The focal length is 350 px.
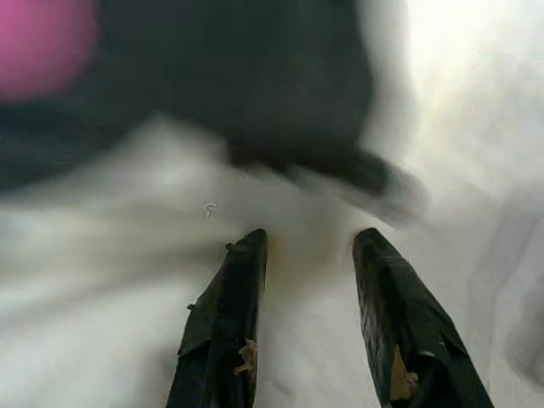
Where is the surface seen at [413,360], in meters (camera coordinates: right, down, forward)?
(0.026, 0.030, 0.064)

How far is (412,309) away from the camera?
7.0 cm

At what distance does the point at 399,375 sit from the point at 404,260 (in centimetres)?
3.0

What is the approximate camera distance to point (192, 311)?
7.5 cm

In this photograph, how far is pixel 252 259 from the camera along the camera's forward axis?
3.40 inches

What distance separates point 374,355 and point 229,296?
0.04 metres

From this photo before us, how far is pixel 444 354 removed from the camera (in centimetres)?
6.2

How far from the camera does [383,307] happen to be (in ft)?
0.24

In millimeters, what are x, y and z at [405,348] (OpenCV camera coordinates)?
(25, 28, 66)

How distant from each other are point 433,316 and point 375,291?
1.4 cm

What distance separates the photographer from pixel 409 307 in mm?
71

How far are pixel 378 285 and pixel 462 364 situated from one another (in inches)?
0.86

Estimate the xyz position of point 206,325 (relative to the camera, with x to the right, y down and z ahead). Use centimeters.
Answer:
(-1.3, 2.5, 6.9)

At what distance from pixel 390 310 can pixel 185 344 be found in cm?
4.2

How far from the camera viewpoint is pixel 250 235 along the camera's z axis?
0.10 meters

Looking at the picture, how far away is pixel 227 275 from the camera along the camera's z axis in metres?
0.08

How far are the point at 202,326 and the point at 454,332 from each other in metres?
0.05

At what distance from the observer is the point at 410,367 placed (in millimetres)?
64
